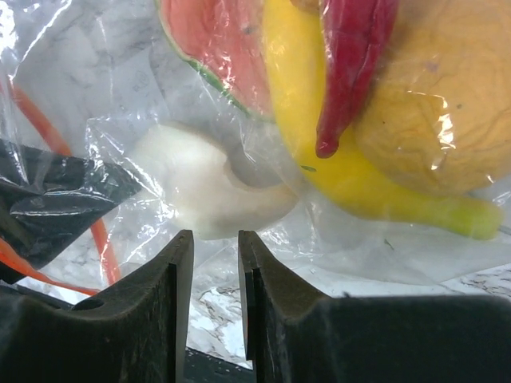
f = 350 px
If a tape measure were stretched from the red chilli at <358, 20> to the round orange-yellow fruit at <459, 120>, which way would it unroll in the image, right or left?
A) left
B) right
B
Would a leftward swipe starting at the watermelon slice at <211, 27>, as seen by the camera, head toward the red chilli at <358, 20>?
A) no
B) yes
A
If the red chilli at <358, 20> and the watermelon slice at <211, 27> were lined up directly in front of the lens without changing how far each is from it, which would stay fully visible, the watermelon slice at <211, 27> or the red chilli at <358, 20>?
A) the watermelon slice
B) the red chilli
B
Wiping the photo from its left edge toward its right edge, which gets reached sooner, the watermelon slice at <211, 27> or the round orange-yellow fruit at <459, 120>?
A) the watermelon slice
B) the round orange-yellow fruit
A
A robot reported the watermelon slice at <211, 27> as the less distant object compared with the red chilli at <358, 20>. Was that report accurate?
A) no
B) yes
A
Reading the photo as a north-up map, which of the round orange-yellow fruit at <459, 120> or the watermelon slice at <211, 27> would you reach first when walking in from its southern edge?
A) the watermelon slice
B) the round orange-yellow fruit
B
